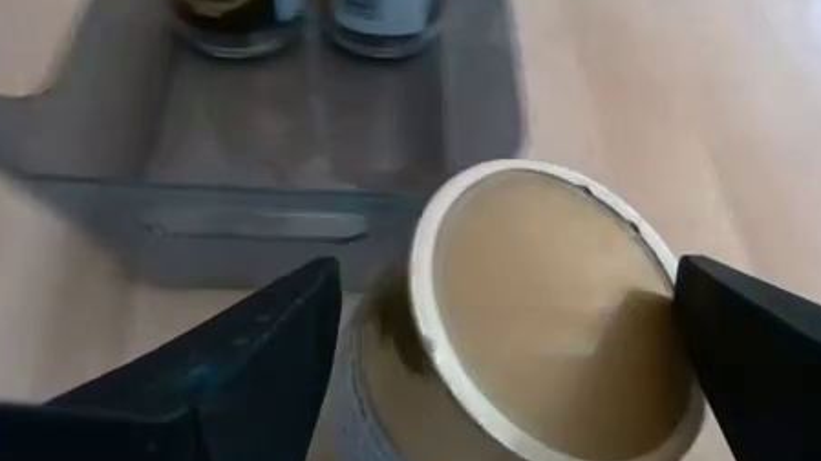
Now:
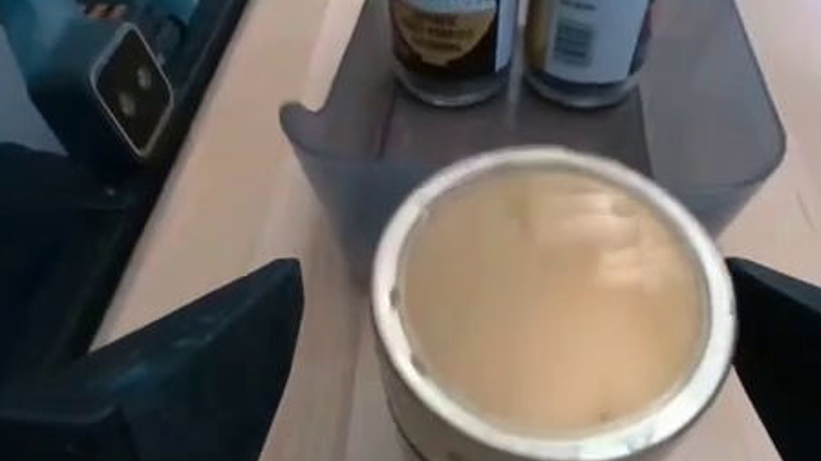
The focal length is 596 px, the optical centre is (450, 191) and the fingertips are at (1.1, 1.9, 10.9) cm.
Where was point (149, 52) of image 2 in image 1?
out of view
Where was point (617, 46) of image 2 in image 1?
out of view
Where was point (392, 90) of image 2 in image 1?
[169, 40]
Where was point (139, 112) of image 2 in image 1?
out of view
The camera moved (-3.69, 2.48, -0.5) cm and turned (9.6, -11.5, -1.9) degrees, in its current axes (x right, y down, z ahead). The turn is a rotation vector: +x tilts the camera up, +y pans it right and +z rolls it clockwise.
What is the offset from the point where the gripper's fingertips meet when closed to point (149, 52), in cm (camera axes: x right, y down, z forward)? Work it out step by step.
In image 1: out of view, so can't triangulate
Depth: about 24.8 cm
Right of the camera = (x - centre x) * depth / focal length = (149 - 450) * 24.8 / 596 = -12.5 cm
Down from the camera = (y - centre y) * depth / focal length = (52 - 191) * 24.8 / 596 = -5.8 cm
From the fingertips = (right, down, depth) - fingertips = (-12.5, -5.8, 24.8) - (1.1, 1.9, 10.9) = (-13.6, -7.7, 13.9) cm
Between the fingers? no
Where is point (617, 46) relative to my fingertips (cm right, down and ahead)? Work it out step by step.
In image 1: out of view, so can't triangulate
Depth: about 24.9 cm
Right of the camera = (x - centre x) * depth / focal length = (617 - 450) * 24.9 / 596 = 7.0 cm
Down from the camera = (y - centre y) * depth / focal length = (46 - 191) * 24.9 / 596 = -6.1 cm
From the fingertips = (right, down, depth) - fingertips = (7.0, -6.1, 24.9) - (1.1, 1.9, 10.9) = (5.9, -8.0, 14.0) cm
Between the fingers? no
